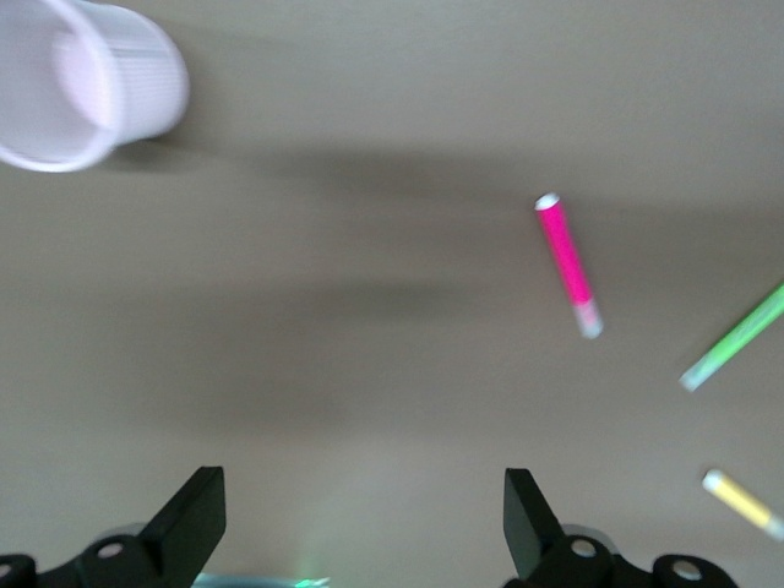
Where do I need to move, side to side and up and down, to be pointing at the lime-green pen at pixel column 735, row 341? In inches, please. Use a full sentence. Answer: Move 12.0 in to the right and 0.2 in up to align with the lime-green pen at pixel column 735, row 341.
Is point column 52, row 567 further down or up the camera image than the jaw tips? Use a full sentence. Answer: In the camera image, point column 52, row 567 appears further down.
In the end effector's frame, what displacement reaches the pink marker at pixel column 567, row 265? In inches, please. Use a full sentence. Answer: You'd move 5.8 in to the right, 2.8 in up and 8.6 in forward.
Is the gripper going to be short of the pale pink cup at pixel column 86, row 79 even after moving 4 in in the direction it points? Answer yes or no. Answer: Yes.
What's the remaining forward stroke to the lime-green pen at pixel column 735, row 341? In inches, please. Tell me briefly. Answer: Approx. 9.7 in.
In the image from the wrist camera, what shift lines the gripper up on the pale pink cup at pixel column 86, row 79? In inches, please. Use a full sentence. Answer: Move the gripper 7.8 in to the left and 7.7 in up.
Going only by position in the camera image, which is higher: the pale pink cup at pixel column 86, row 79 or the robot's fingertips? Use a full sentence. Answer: The pale pink cup at pixel column 86, row 79 is higher in the camera image.
